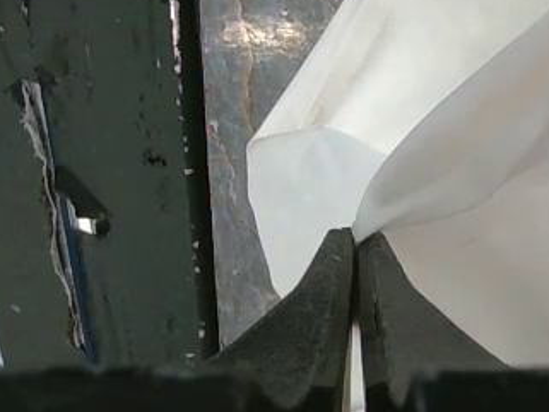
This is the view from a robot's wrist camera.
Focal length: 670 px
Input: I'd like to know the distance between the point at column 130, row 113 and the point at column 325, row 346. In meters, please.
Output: 0.192 m
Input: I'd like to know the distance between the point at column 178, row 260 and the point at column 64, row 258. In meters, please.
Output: 0.056 m
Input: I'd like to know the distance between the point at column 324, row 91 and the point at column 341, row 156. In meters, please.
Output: 0.023 m
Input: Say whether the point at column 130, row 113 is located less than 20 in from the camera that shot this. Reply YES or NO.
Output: YES
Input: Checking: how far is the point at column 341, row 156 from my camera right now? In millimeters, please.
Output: 229 mm
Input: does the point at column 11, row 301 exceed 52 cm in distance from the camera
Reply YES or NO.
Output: NO
